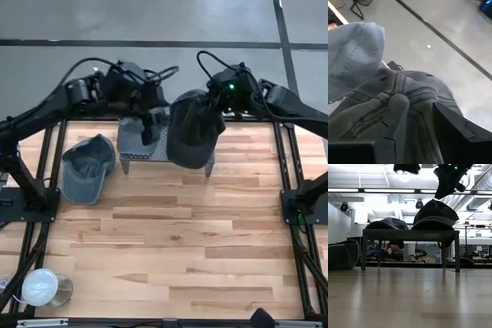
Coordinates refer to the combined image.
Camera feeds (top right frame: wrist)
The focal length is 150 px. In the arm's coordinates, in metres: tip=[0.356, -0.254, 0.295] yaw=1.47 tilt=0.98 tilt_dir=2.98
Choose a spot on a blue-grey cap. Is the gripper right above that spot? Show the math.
Blue-grey cap: pixel (336, 54)
Going straight down, the gripper lands at: (419, 111)
Gap right in the image ≈ -0.116 m
Gap up in the image ≈ 0.122 m
Image right, in the arm's axes = (cos(yaw), sin(yaw)) = (cos(1.47), sin(1.47)) = (0.101, 0.995)
Image up, in the arm's axes = (-sin(yaw), cos(yaw)) = (-0.995, 0.101)
Move = gap right * image right + gap up * image up = -0.116 * (0.101, 0.995) + 0.122 * (-0.995, 0.101) = (-0.133, -0.103) m
New position = tip + move = (0.356, -0.254) + (-0.133, -0.103) = (0.223, -0.357) m
Distance to move = sqrt((-0.133)^2 + (-0.103)^2) = 0.168 m
Lined up (within 0.02 m)? 0.168 >= 0.02, so no
